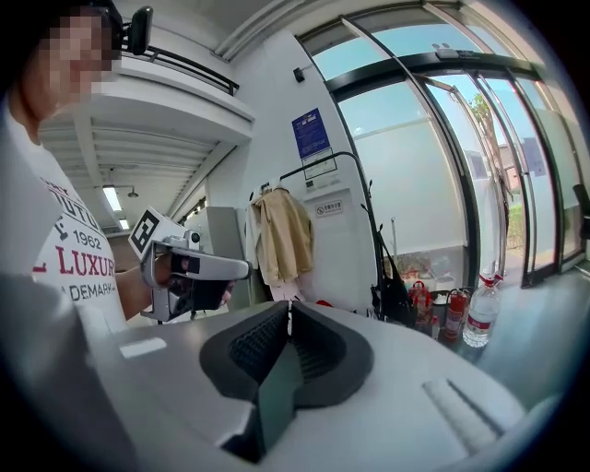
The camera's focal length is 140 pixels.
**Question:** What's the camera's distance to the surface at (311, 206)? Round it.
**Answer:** 132 centimetres

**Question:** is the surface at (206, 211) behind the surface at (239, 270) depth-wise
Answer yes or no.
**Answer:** yes

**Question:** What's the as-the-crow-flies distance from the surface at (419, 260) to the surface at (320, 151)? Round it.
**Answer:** 145 centimetres

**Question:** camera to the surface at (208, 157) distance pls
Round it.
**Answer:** 211 centimetres

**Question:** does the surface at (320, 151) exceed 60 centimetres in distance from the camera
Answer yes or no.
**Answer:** yes

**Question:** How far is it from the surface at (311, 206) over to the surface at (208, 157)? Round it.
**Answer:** 217 centimetres

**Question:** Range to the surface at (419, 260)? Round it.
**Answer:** 111 centimetres

